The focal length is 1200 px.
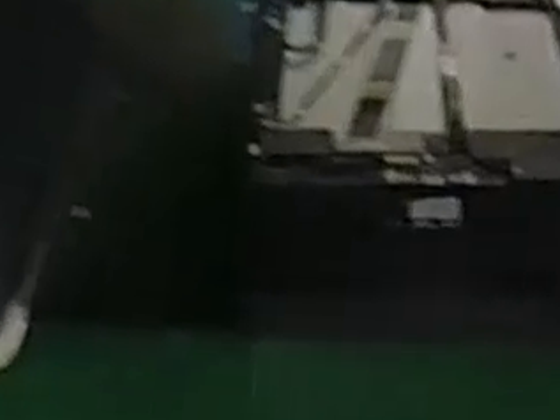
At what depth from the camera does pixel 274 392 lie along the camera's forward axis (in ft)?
1.57

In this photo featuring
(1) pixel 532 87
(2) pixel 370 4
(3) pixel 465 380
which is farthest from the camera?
(2) pixel 370 4

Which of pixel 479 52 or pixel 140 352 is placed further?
pixel 479 52

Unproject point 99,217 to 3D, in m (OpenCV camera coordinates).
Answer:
(-0.087, 0.004, 0.598)

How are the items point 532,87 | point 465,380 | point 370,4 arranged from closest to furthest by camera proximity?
point 465,380 < point 532,87 < point 370,4

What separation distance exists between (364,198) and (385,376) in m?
0.07

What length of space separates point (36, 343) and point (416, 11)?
0.26 meters

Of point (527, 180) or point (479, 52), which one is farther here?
point (479, 52)

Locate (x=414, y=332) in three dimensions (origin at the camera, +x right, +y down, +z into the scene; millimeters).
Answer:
(57, 52, 502)

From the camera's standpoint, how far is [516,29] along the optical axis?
1.989 feet

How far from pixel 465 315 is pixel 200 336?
0.11m

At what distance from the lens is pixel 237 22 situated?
0.66 metres

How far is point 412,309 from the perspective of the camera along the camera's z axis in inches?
19.71

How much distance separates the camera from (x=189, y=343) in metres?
0.52

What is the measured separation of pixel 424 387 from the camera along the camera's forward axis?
0.48m

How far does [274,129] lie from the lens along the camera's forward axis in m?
0.52

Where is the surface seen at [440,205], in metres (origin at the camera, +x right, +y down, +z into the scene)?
(0.066, -0.002, 0.489)

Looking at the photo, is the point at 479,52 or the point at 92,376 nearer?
the point at 92,376

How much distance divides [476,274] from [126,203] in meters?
0.20

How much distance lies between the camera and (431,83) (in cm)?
56.0

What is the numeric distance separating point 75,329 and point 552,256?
20.8cm

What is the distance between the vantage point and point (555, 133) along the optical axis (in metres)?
0.52

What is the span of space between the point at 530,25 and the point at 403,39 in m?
0.07
